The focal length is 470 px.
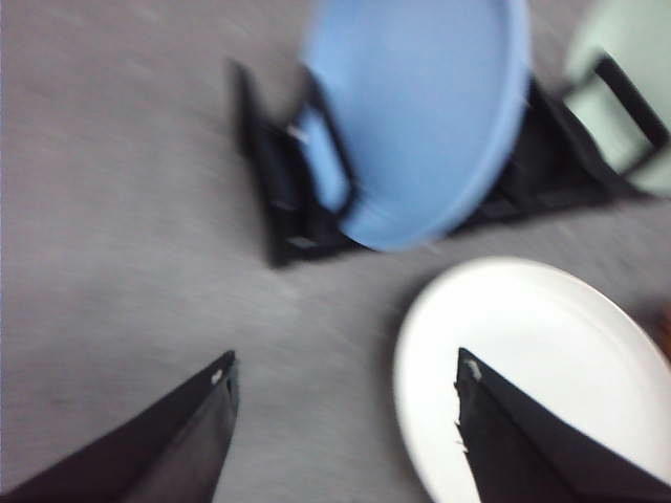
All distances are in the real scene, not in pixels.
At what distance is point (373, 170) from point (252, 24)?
9.26 inches

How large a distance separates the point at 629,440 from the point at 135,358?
0.34m

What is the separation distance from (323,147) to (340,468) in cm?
23.2

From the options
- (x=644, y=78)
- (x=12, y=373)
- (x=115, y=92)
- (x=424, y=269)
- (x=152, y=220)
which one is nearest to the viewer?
(x=12, y=373)

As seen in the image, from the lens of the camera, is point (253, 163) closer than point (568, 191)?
Yes

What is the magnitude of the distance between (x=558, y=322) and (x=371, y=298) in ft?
0.48

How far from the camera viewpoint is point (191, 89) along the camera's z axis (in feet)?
1.38

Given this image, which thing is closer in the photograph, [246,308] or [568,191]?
[246,308]

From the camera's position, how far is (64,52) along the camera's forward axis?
1.358ft

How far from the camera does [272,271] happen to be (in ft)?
1.14

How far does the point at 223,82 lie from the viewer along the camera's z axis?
43.4cm

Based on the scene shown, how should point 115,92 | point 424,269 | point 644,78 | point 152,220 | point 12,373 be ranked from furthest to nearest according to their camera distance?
point 644,78
point 115,92
point 424,269
point 152,220
point 12,373

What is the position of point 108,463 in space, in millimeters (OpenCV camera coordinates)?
(-38, 34, 75)

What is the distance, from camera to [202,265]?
0.34m

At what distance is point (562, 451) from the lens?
3.17 inches

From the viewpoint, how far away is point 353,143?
37.5 cm

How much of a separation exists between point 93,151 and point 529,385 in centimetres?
37.0

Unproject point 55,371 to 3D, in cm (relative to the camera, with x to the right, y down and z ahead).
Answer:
(-17.7, 7.3, 28.8)

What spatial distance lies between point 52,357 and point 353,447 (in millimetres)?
192

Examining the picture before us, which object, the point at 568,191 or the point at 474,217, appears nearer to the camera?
the point at 474,217

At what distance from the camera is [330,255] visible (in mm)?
357

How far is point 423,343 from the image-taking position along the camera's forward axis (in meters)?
0.33

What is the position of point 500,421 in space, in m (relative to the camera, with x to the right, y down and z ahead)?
(0.030, 0.034, 0.094)
